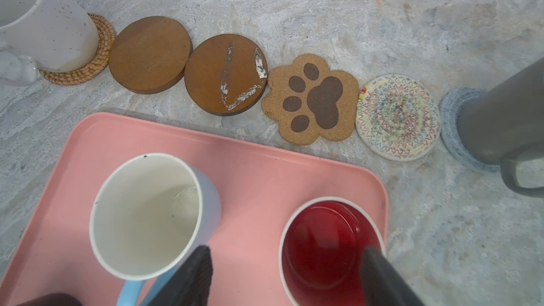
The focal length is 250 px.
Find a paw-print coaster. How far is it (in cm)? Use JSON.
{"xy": [311, 100], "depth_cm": 33.3}
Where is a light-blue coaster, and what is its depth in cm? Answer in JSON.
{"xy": [454, 110], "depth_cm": 32.4}
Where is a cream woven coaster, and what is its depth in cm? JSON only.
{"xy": [396, 116], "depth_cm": 32.2}
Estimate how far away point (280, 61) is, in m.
0.356
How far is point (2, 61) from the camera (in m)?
0.266
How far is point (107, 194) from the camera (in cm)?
19.8
